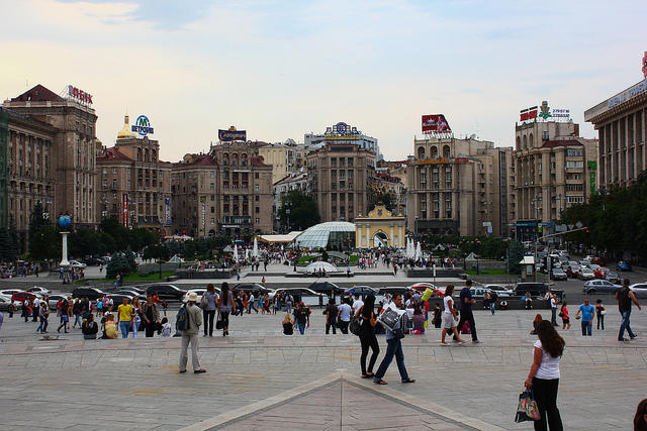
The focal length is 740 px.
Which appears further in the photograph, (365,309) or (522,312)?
(522,312)

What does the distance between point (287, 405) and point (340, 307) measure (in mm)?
9666

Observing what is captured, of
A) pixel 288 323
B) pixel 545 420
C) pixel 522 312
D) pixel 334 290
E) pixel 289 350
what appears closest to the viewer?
pixel 545 420

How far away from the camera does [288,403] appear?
9.54 metres

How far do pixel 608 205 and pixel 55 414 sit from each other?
60655mm

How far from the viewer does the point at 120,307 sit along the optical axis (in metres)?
19.2

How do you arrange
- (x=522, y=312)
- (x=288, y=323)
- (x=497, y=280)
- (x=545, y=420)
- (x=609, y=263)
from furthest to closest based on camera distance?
(x=609, y=263)
(x=497, y=280)
(x=522, y=312)
(x=288, y=323)
(x=545, y=420)

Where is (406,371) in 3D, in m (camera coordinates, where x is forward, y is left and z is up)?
(11.56, -1.31, -2.46)

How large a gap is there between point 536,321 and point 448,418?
8790mm

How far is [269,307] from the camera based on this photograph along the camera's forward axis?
32.6 m

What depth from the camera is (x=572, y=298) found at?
36.0 metres

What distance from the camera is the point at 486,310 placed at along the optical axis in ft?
102

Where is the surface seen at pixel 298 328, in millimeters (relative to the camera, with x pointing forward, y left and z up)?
(21188, 714, -3262)

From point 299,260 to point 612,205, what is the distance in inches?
1097

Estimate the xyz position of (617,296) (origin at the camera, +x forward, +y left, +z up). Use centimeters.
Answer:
(1602, -640, -176)

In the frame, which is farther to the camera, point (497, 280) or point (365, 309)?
point (497, 280)

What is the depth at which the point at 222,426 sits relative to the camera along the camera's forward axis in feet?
27.8

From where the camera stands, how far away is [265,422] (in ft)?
28.2

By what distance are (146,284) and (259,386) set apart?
117ft

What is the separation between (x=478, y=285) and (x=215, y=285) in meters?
15.6

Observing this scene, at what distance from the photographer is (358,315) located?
37.6 ft

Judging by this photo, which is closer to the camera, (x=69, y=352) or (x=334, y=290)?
(x=69, y=352)

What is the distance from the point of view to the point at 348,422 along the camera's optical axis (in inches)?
335
